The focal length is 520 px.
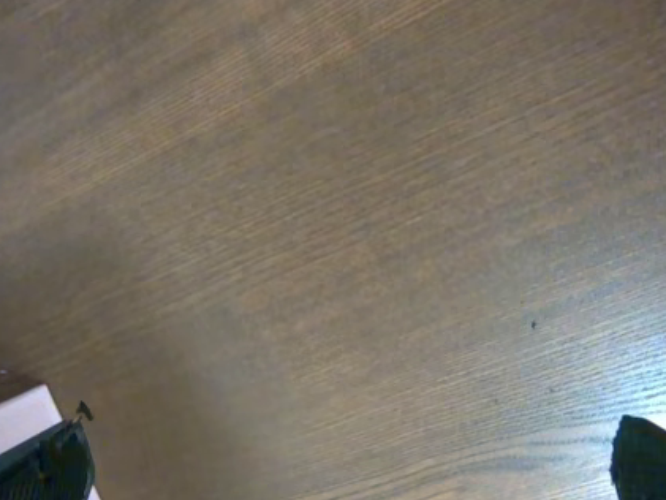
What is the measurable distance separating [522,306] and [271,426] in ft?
0.588

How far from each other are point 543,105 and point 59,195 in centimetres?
31.7

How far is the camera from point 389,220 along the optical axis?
0.314m

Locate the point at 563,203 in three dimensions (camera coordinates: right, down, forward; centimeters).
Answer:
(13.4, -2.7, 29.6)

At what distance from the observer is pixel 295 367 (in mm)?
333

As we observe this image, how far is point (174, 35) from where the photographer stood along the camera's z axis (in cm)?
32.8

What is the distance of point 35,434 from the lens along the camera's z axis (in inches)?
13.33

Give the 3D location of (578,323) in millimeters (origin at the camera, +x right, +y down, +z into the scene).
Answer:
(145, 44, 300)

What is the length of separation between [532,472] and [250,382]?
0.613ft

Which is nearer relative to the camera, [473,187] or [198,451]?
[473,187]

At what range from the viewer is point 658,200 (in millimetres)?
287

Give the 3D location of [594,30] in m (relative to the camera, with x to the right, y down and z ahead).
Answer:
(0.146, -0.122, 0.285)

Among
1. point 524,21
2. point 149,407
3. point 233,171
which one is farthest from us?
point 149,407

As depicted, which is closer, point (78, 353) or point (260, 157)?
point (260, 157)

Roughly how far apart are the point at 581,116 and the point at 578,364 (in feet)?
0.476

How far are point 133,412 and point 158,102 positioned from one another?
0.696 feet

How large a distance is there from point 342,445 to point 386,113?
21.2 centimetres

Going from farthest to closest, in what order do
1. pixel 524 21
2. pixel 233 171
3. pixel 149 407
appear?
pixel 149 407 > pixel 233 171 > pixel 524 21

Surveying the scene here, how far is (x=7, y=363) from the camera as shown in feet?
1.219

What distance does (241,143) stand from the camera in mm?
327

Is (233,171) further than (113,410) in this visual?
No

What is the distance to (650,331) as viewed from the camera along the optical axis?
293 millimetres

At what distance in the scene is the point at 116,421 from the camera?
0.360 metres
